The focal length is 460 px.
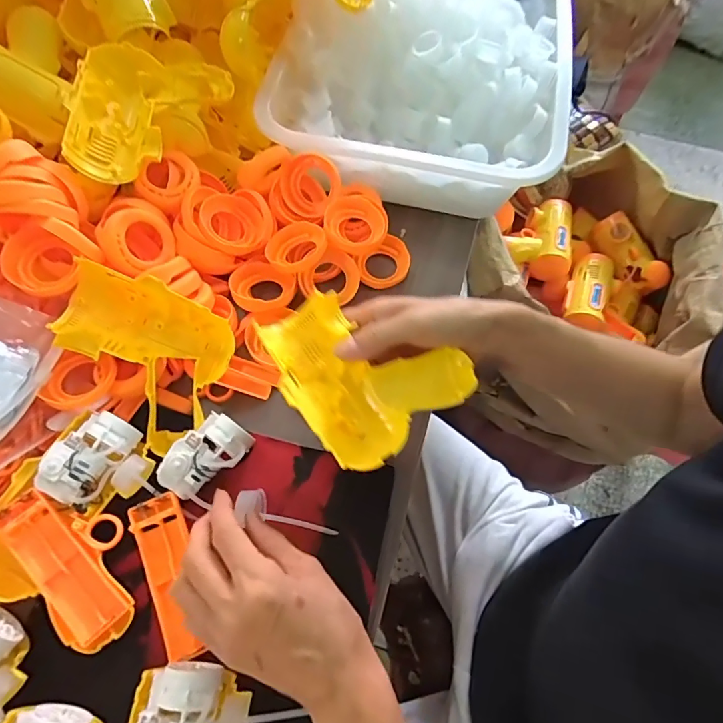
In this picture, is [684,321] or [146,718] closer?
[146,718]

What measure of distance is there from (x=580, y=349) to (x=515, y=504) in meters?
0.222

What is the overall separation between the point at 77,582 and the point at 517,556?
1.213 feet

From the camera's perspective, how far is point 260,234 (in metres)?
0.455

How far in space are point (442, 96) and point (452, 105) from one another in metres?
0.013

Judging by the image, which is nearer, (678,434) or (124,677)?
(124,677)

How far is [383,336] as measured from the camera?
316 millimetres

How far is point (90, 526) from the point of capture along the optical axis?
321 millimetres

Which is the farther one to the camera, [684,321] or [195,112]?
[684,321]

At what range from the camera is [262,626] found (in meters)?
0.245

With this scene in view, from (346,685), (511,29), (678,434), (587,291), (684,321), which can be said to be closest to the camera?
(346,685)

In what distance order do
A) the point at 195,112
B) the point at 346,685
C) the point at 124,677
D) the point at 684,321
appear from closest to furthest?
the point at 346,685, the point at 124,677, the point at 195,112, the point at 684,321

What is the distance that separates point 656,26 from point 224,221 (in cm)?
116.2

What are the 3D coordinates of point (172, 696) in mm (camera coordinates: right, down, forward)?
(-111, 197, 260)

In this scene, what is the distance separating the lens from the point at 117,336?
14.50 inches

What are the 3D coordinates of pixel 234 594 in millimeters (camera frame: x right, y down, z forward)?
(-71, 131, 251)

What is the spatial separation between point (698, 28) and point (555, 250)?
1725 mm

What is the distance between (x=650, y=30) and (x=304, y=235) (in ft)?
3.680

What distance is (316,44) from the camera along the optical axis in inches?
18.22

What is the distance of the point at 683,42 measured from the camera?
66.39 inches

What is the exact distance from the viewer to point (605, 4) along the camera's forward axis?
3.280 feet

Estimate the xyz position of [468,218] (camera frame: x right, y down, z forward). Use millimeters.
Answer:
(115, -153, 496)

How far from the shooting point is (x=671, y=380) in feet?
1.165
